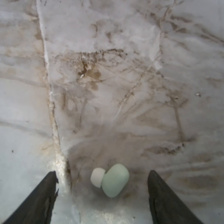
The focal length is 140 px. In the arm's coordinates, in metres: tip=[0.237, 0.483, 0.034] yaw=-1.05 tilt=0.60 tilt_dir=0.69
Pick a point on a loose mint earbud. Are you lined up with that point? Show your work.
Loose mint earbud: at (114, 180)
Where the gripper would land, going straight down: (101, 176)
Offset right in the picture ≈ 0.009 m
Offset up in the picture ≈ -0.002 m
Picture right, in the arm's axes = (cos(yaw), sin(yaw)) = (cos(-1.05), sin(-1.05)) = (0.498, -0.867)
Picture up, in the arm's axes = (-sin(yaw), cos(yaw)) = (0.867, 0.498)
Move = offset right · picture right + offset up · picture up = 0.009 · (0.498, -0.867) + (-0.002) · (0.867, 0.498) = (0.003, -0.009) m
Goal = tip + move = (0.237, 0.483) + (0.003, -0.009) = (0.240, 0.474) m
Distance to move = √(0.003² + (-0.009)²) = 0.009 m
Lined up (within 0.02 m)? 0.009 < 0.02, so yes
